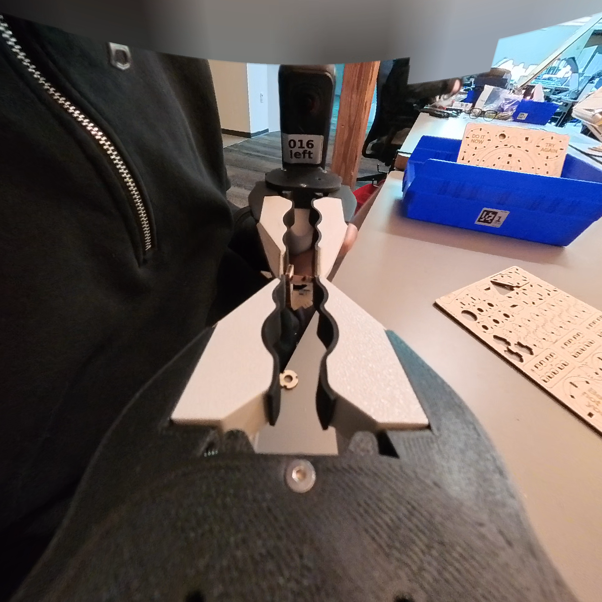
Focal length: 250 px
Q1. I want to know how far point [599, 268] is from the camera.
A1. about 39.0 cm

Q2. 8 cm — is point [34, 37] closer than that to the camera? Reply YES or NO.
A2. NO

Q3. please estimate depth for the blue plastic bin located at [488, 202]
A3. about 41.5 cm

